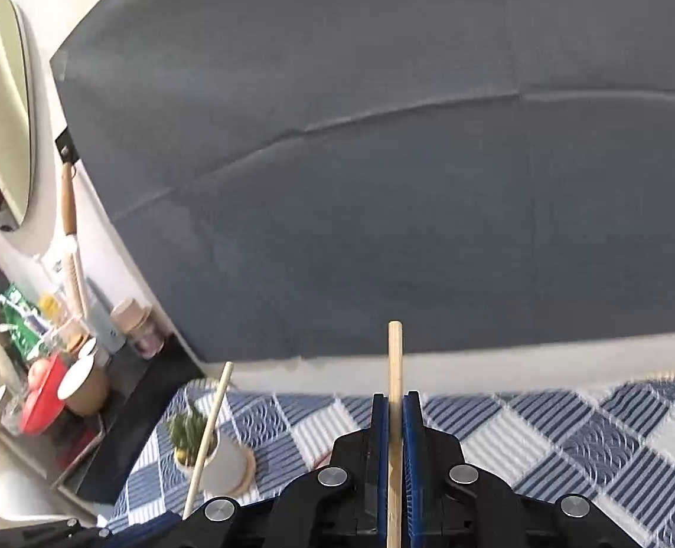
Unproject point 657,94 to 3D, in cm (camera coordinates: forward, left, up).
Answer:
(20.1, -27.6, 17.9)

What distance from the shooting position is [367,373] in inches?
20.15

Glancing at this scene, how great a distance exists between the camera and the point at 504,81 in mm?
258

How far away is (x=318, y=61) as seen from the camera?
0.976 feet

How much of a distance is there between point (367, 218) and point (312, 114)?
0.402 feet

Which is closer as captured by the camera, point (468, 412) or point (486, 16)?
point (486, 16)

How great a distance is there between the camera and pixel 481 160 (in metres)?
0.30

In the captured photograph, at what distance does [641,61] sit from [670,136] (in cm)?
7.9

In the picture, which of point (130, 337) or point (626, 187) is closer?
point (626, 187)

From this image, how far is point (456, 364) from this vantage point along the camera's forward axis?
0.44 metres

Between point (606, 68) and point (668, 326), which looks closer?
point (606, 68)

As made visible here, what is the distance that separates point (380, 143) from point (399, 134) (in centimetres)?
2.0

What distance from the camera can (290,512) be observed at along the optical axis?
0.06 meters

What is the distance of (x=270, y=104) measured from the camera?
33.5 cm

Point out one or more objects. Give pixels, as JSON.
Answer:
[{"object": "wooden chopstick", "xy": [395, 453]}]

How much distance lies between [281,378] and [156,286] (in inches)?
10.46

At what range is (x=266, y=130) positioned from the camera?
0.35 meters

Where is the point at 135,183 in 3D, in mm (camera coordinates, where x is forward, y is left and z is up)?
(446, 287, 134)
